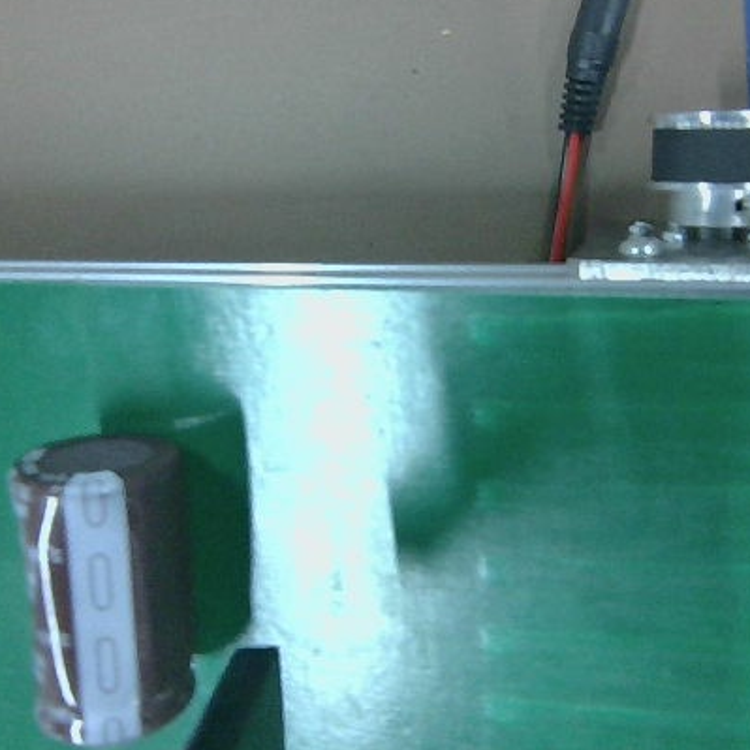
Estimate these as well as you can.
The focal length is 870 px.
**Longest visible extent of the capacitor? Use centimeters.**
approx. 5.8 centimetres

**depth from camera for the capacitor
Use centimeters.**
approx. 15.6 centimetres

